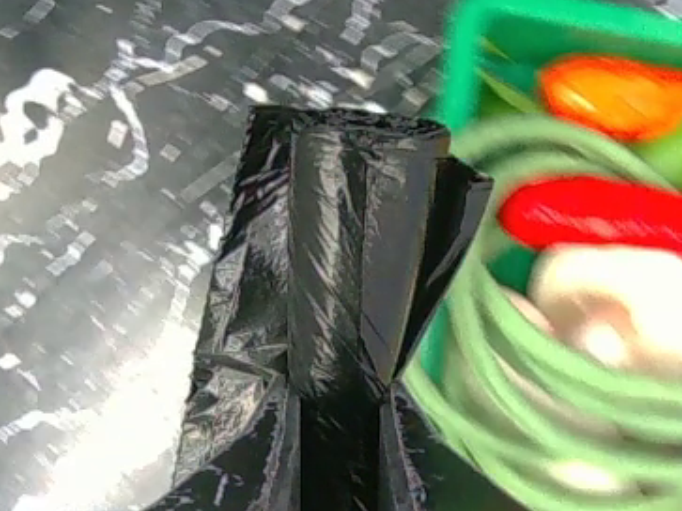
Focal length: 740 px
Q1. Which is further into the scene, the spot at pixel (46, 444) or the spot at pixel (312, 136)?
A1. I think the spot at pixel (46, 444).

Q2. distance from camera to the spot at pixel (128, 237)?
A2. 33.9 centimeters, roughly.

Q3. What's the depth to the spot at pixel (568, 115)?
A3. I'd estimate 31.3 centimeters.

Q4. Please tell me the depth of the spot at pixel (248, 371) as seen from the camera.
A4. 15.2 centimeters from the camera.

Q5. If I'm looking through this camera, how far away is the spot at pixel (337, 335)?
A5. It's 12.3 centimeters away.

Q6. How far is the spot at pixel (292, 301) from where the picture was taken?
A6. Around 12.6 centimeters.

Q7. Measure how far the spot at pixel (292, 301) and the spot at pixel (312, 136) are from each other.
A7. 2.8 centimeters

